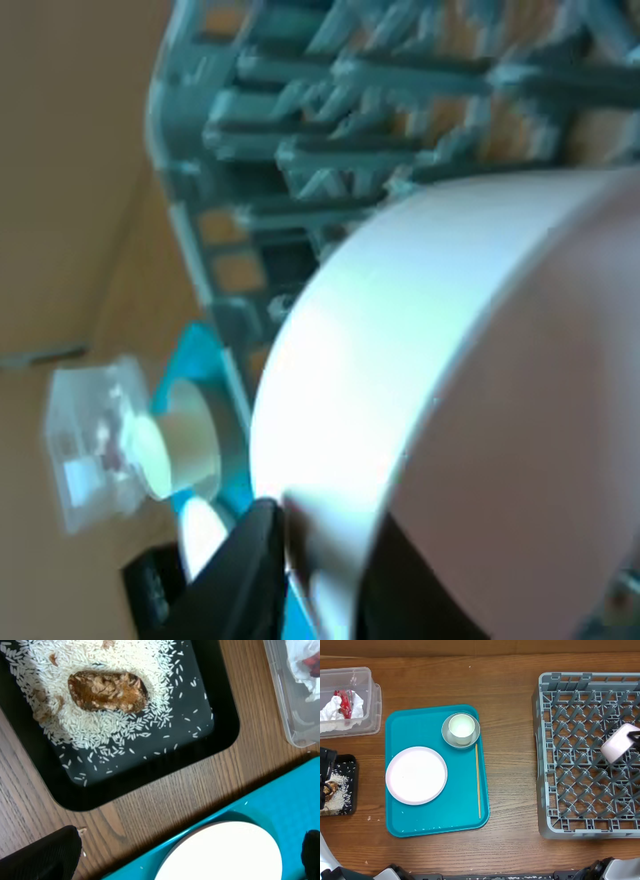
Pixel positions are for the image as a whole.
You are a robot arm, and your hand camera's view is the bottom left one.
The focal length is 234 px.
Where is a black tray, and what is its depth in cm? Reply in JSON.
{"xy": [212, 734], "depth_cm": 27.1}
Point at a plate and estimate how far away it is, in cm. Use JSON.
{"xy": [221, 856], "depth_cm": 30.5}
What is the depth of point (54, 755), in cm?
22.0
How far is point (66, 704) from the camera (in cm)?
21.3
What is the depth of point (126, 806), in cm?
25.8
